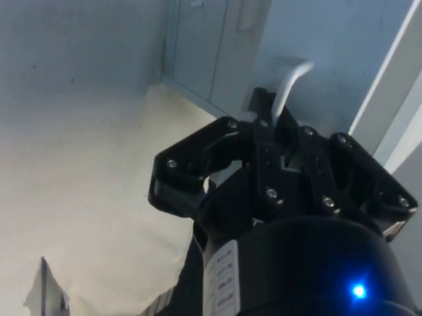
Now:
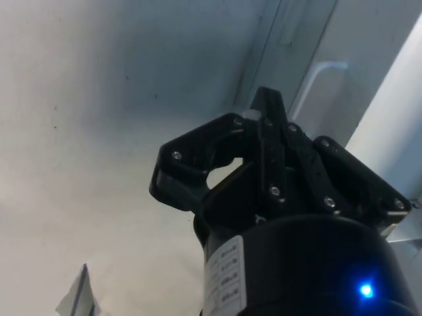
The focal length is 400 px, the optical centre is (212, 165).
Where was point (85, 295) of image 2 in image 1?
[51, 287]
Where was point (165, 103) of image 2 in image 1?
[85, 83]
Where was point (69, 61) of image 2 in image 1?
out of view
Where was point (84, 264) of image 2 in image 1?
[42, 258]
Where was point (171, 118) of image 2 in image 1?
[96, 98]
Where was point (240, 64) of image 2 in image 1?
[158, 30]
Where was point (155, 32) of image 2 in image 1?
[53, 12]
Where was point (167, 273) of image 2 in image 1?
[134, 249]
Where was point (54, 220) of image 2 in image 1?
out of view
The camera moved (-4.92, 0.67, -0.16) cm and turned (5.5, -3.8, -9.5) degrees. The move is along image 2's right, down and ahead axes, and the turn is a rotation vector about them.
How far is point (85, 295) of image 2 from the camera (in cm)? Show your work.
Match in image 1: (51, 287)
Lens distortion: small
With the camera's turn undone = (51, 287) rotated by (-5.5, 3.8, 9.5) degrees = (56, 300)
Shift in x = 56 - 85 = -29 px
Pixels from centre = 56 - 212 = -156 px
Depth = (focal length * move right - pixels from centre * move ahead) / shift = (400 * (-4.92) - (-156) * (-0.16)) / (-29) = (-1968 - 24.96) / (-29) = -1992.96 / (-29) = 68.7 cm
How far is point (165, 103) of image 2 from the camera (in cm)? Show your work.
Match in image 1: (85, 83)
Lens distortion: small
With the camera's turn undone = (85, 83) rotated by (-5.5, 3.8, 9.5) degrees = (127, 106)
Shift in x = 127 - 165 = -38 px
Pixels from centre = 127 - 212 = -85 px
Depth = (focal length * move right - pixels from centre * move ahead) / shift = (400 * (-4.92) - (-85) * (-0.16)) / (-38) = (-1968 - 13.6) / (-38) = -1981.6 / (-38) = 52.1 cm
